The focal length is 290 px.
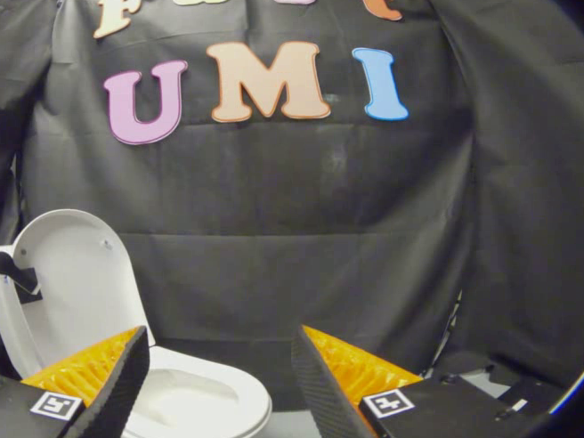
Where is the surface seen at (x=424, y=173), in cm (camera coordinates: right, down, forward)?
(43.3, -16.4, 86.3)

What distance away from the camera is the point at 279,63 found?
745mm

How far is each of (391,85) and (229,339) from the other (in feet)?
3.391

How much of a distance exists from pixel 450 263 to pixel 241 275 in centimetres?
69.0

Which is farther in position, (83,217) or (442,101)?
(442,101)

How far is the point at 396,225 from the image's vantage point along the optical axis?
2.845 ft

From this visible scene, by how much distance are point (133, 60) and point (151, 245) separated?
0.708m

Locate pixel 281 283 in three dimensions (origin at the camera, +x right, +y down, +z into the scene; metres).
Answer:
(-0.025, 0.214, 0.831)

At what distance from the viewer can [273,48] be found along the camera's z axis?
0.741 m

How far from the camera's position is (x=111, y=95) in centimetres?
73.2

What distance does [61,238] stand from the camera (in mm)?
443

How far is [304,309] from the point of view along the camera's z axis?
2.743 feet

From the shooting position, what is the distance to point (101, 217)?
77.2cm

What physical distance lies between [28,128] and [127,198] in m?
0.515

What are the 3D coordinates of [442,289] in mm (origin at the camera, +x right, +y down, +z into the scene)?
(520, 263, 867)

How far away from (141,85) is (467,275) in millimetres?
1304

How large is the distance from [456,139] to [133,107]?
3.504 feet

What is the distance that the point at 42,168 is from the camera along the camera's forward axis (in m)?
0.687

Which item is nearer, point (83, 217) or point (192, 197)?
point (83, 217)

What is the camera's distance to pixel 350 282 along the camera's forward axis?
0.849 meters
